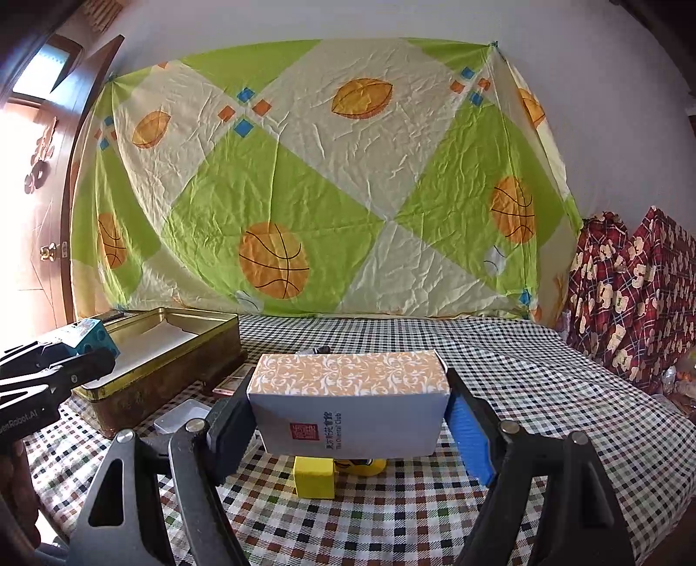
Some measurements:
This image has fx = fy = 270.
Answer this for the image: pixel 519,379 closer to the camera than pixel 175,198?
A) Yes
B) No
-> A)
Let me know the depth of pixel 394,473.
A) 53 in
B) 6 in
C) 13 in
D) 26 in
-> B)
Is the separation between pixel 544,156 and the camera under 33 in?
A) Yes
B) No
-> A)
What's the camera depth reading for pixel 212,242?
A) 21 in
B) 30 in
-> A)
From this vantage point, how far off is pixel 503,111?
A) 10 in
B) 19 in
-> B)
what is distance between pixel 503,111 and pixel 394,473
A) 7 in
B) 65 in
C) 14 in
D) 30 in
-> D)
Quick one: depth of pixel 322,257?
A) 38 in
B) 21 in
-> B)
